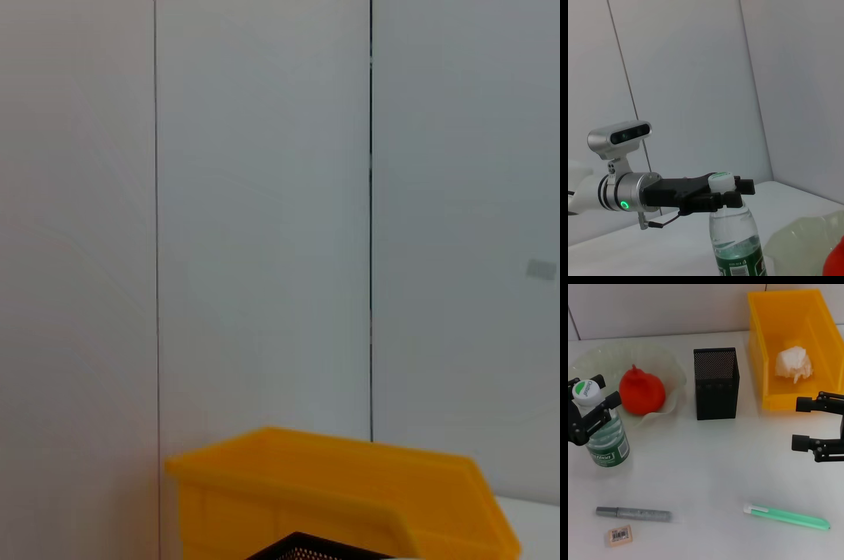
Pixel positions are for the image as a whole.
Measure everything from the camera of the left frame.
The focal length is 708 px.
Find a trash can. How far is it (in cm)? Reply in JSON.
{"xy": [337, 496], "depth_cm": 44.4}
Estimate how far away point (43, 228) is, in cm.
48.9
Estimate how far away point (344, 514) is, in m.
0.44
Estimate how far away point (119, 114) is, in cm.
54.9
